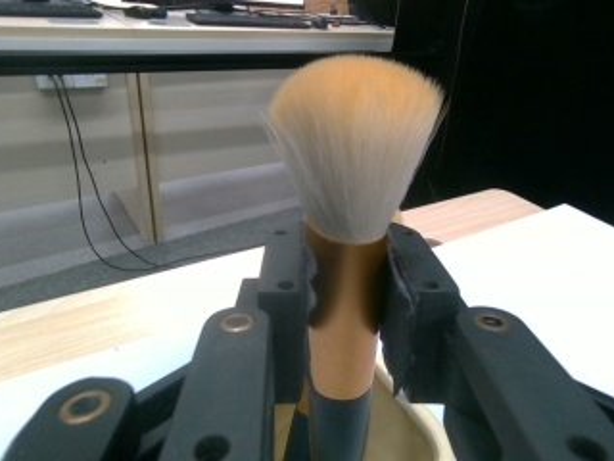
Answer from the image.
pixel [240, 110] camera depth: 149.2 centimetres
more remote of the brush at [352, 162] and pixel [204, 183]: pixel [204, 183]
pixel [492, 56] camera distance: 125.6 centimetres
